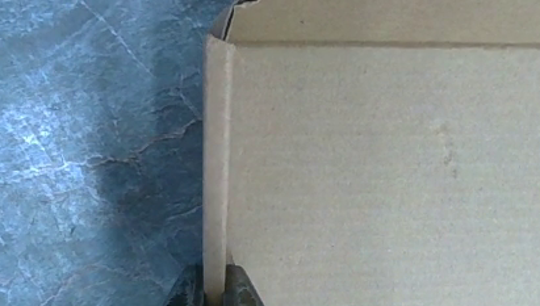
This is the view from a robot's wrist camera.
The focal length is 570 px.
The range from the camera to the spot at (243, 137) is 6 inches.
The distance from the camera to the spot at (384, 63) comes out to 6 inches.
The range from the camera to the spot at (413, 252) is 6 inches.
